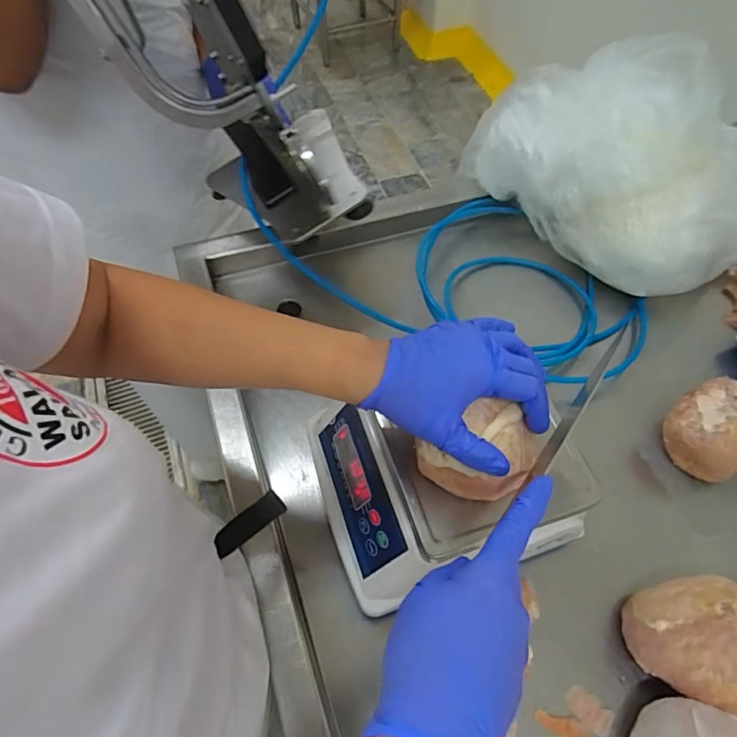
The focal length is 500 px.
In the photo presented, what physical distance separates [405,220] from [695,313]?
0.486 m

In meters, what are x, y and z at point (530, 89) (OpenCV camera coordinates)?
(0.229, -0.390, 0.702)

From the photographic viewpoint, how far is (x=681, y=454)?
0.571m

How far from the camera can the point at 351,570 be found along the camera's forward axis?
1.603 feet

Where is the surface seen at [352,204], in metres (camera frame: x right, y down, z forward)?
(-0.018, -0.196, 0.611)

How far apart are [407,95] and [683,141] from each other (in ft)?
6.796

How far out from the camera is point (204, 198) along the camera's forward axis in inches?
29.97

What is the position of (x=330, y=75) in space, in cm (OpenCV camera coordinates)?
(-17.5, -142.0, 250.3)

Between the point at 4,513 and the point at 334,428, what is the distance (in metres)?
0.362

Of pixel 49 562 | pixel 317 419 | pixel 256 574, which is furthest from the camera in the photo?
pixel 317 419

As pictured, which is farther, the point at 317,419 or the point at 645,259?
the point at 645,259

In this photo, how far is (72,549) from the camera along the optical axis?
0.207m

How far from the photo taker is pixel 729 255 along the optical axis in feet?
2.107

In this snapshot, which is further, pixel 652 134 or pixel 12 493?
pixel 652 134

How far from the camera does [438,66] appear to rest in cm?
246.7

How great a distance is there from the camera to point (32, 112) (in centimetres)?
64.3

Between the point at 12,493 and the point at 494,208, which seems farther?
the point at 494,208

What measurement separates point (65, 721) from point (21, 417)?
11.7 cm

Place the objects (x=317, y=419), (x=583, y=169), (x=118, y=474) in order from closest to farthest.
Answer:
(x=118, y=474), (x=317, y=419), (x=583, y=169)

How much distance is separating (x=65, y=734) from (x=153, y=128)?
67.6cm

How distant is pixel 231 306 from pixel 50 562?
223 millimetres

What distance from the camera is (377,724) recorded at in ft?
0.698

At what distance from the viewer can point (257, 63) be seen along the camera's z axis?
52.0 cm
